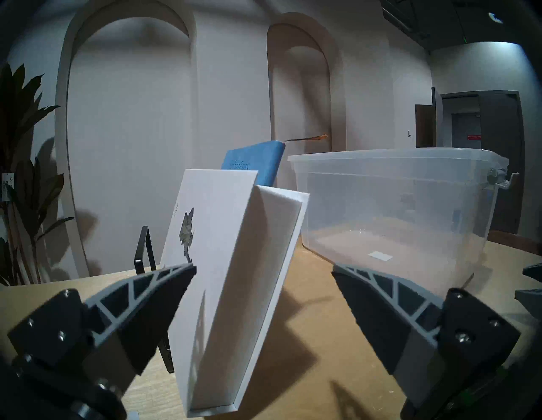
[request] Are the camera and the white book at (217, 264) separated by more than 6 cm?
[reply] Yep.
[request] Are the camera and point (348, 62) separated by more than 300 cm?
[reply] Nope.
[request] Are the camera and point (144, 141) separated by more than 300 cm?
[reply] Nope.
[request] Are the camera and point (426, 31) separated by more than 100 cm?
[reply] Yep.
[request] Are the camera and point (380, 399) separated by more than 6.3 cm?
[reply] Yep.
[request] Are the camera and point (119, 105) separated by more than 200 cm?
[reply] Nope.
